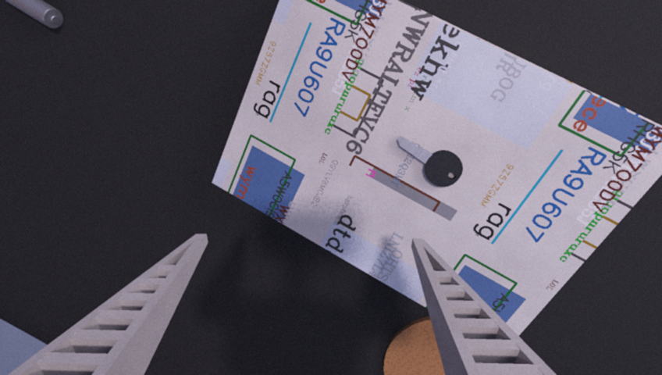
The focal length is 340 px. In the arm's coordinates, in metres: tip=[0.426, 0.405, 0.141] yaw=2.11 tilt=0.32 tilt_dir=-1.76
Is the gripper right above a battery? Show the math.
Battery: at (40, 12)
Going straight down, the gripper lands at: (342, 198)
Gap right in the picture ~ -0.224 m
Gap up in the picture ~ 0.113 m
Picture right, in the arm's axes = (cos(yaw), sin(yaw)) = (cos(2.11), sin(2.11)) = (-0.513, 0.858)
Picture up, in the arm's axes = (-sin(yaw), cos(yaw)) = (-0.858, -0.513)
Move = gap right * picture right + gap up * picture up = -0.224 * (-0.513, 0.858) + 0.113 * (-0.858, -0.513) = (0.018, -0.250) m
New position = tip + move = (0.426, 0.405) + (0.018, -0.250) = (0.444, 0.155) m
Length of the move = sqrt(0.018**2 + (-0.250)**2) = 0.251 m
Lined up (within 0.02 m)? 0.251 >= 0.02, so no
